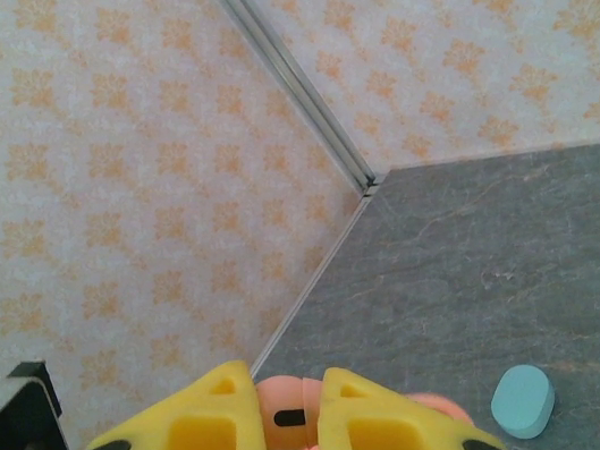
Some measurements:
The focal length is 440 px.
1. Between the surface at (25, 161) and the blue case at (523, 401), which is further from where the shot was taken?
The surface at (25, 161)
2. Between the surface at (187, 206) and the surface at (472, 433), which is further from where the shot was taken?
The surface at (187, 206)
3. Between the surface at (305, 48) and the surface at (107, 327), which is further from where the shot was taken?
The surface at (305, 48)
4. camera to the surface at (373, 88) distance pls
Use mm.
717 mm
